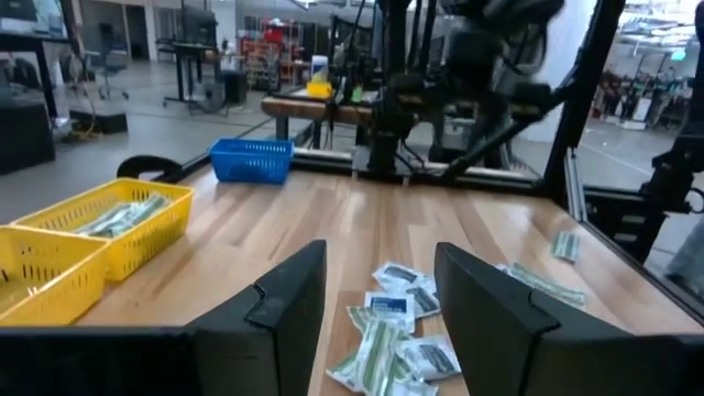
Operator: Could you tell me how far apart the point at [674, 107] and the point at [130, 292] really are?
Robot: Estimated: 501.8 centimeters.
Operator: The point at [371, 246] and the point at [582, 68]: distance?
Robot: They're about 51.5 centimeters apart.
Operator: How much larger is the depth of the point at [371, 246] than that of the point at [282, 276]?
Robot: Something like 41.5 centimeters.
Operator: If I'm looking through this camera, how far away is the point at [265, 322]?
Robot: The depth is 6.0 centimeters.
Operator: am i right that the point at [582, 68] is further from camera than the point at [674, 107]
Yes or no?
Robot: no
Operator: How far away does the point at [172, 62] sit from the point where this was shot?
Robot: The point at [172, 62] sits about 466.3 centimeters away.
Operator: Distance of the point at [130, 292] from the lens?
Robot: Estimated at 36.2 centimeters.
